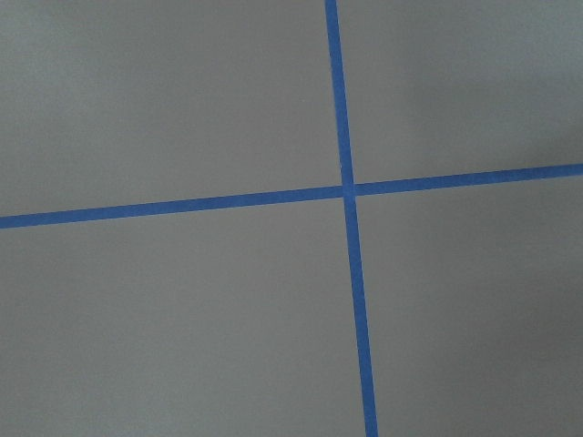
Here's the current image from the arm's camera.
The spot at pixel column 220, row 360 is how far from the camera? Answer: 35.1 cm
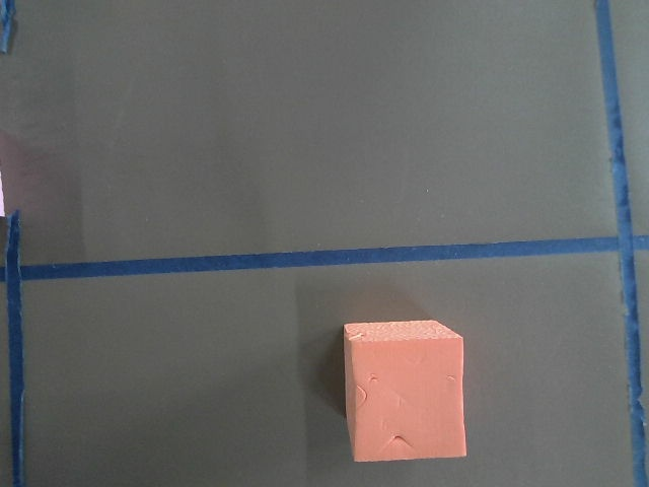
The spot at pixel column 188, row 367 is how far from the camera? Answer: 30.2 cm
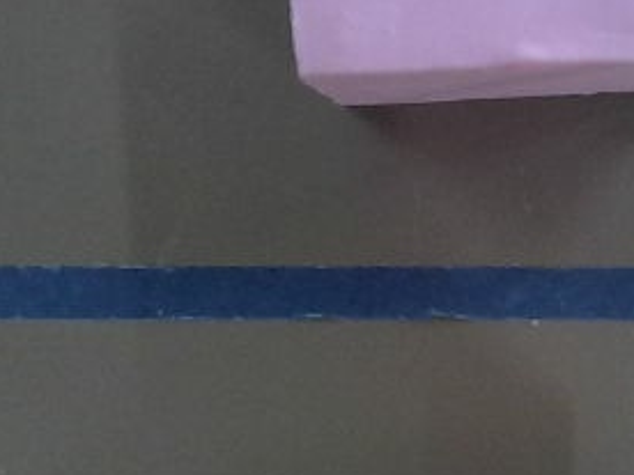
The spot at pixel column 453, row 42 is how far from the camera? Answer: 13.4 cm
